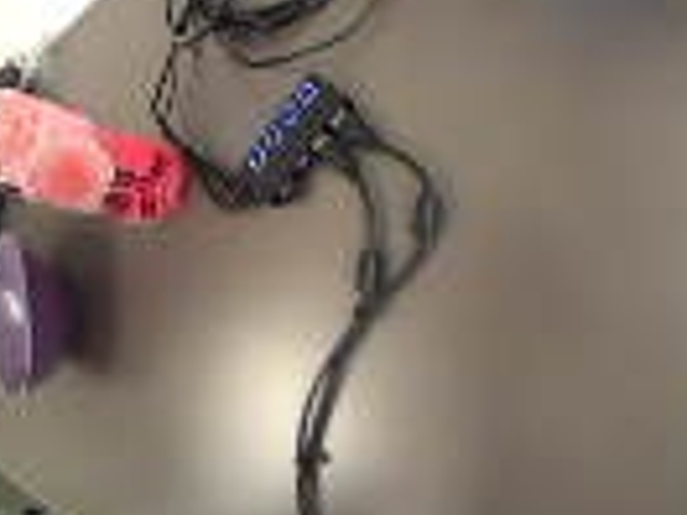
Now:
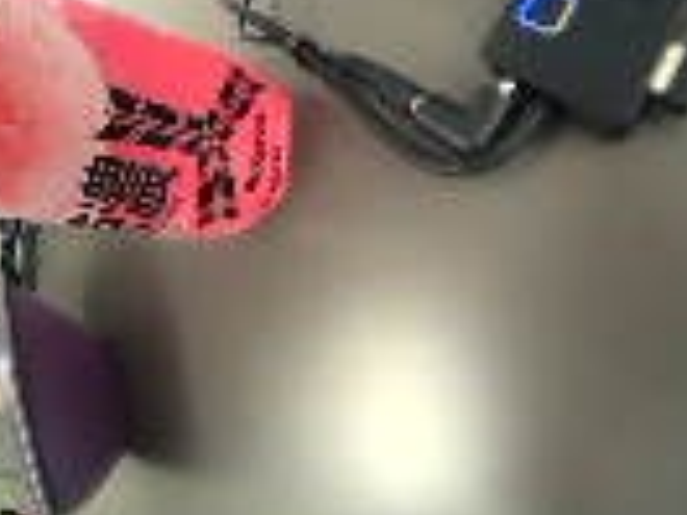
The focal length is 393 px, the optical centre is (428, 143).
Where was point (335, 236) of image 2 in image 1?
[192, 229]
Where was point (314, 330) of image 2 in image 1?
[180, 268]
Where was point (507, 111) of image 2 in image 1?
[243, 193]
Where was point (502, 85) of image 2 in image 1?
[242, 183]
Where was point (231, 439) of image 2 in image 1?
[138, 328]
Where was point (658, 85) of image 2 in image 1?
[280, 193]
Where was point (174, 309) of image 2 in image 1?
[115, 262]
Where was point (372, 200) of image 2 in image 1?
[206, 216]
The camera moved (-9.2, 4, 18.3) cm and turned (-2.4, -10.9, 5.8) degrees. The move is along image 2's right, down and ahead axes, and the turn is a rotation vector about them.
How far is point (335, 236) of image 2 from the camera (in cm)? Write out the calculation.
Same point in image 1: (192, 229)
Lens distortion: too large to triangulate
Depth by eye: about 12.4 cm
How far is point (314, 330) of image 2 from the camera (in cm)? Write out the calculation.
Same point in image 1: (180, 268)
Lens distortion: too large to triangulate
Depth by eye: about 12.1 cm
